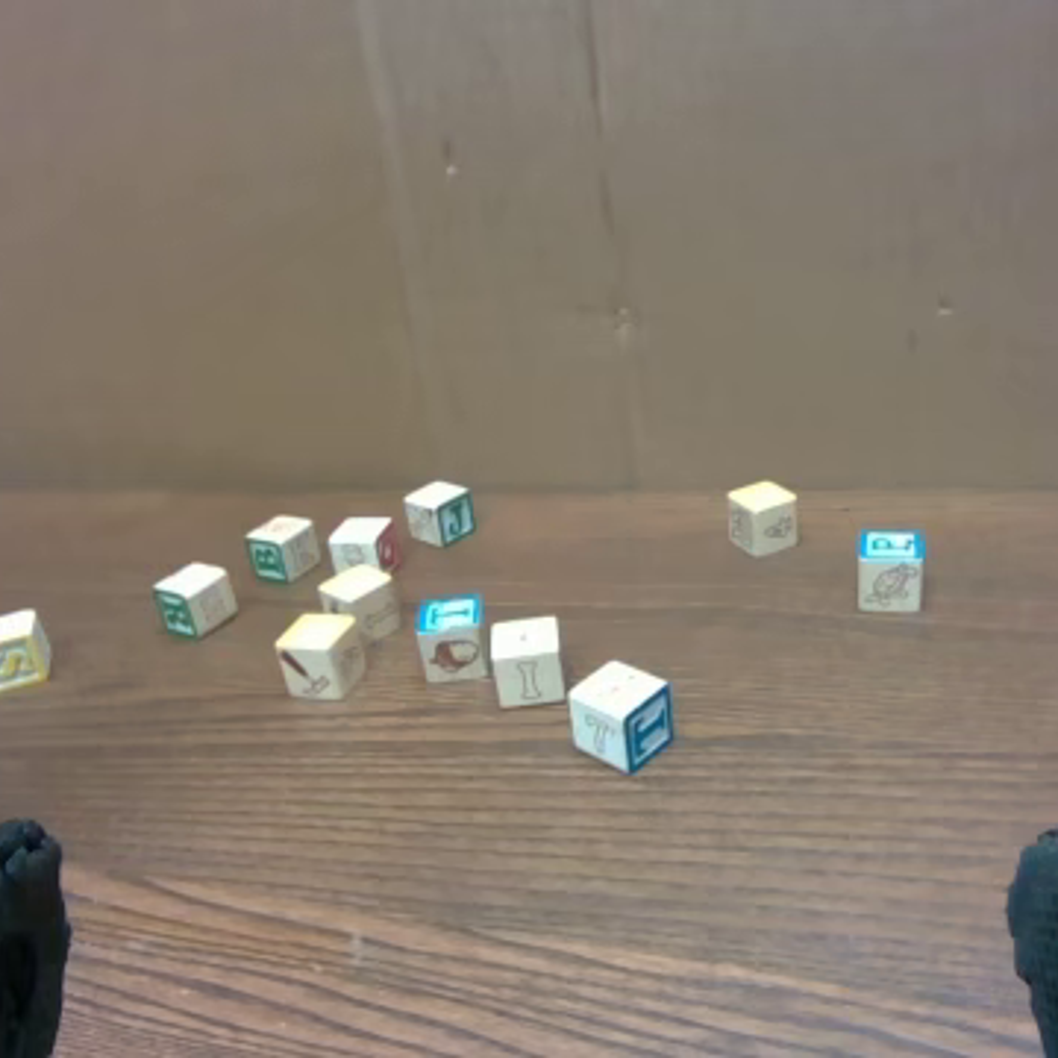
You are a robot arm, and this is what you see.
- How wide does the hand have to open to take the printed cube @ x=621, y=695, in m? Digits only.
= 0.04
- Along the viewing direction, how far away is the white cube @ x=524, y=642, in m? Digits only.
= 0.44
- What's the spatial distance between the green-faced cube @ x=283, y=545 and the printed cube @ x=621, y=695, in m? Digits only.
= 0.27
